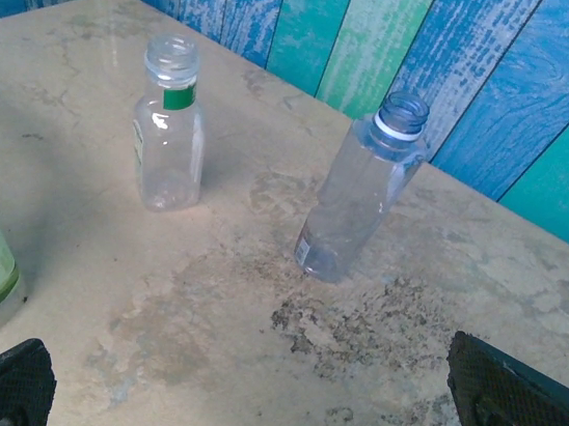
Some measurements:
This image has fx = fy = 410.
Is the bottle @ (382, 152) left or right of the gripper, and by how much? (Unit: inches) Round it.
Right 3 in
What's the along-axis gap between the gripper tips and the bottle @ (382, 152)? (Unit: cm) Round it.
About 19 cm
